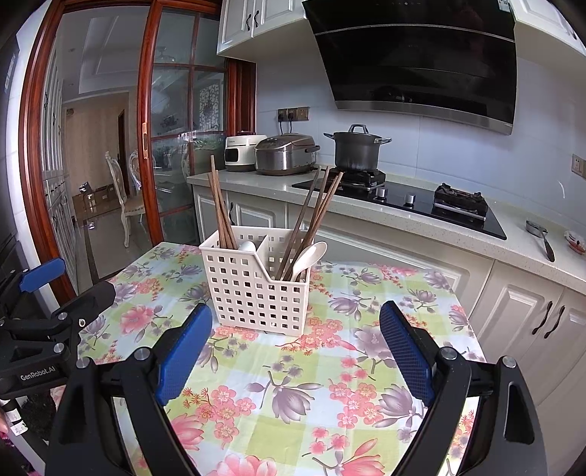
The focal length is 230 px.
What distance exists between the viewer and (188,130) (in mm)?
1358

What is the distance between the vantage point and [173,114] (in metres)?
1.223

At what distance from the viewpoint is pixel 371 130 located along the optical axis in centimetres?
111.9

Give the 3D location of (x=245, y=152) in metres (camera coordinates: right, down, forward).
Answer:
(-0.275, -0.500, 1.279)

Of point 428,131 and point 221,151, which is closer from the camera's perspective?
point 428,131

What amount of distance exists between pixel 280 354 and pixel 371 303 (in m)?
0.202

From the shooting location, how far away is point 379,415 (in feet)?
0.691

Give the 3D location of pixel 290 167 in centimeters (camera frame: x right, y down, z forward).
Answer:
(-1.1, -36.2, 116.2)

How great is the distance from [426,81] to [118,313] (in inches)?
50.63

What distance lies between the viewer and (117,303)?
379 millimetres

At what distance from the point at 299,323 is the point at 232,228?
18.1cm

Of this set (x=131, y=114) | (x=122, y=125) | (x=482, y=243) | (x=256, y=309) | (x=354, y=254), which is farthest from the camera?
(x=122, y=125)

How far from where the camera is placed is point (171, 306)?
394 mm

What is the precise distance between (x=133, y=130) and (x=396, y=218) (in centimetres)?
510.2

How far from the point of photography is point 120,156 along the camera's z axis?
426.9 centimetres

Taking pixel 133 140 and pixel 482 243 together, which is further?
pixel 133 140

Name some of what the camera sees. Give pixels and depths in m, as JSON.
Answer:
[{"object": "white spoon bowl", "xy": [248, 246], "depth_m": 0.310}]

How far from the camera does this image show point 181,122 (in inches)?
50.87
